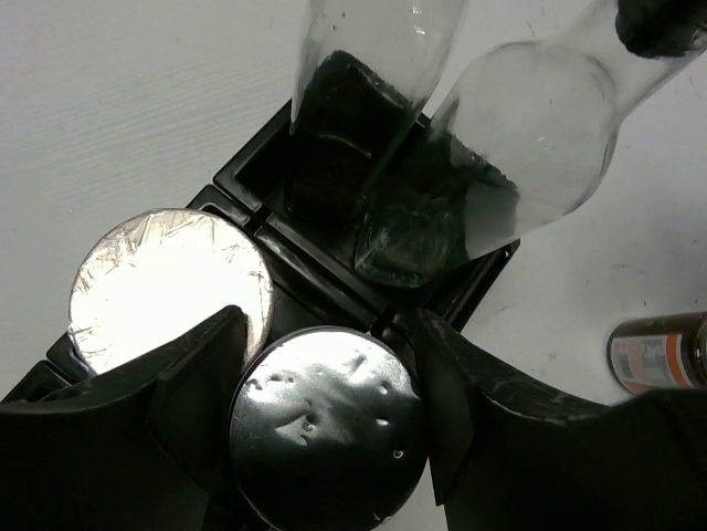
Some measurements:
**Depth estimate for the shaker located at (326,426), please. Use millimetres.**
104

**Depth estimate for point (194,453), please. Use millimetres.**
60

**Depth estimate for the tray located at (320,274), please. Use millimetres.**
241

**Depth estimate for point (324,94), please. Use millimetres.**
174

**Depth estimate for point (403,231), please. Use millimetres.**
233

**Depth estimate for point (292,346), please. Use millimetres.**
110

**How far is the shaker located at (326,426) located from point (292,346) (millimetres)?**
21

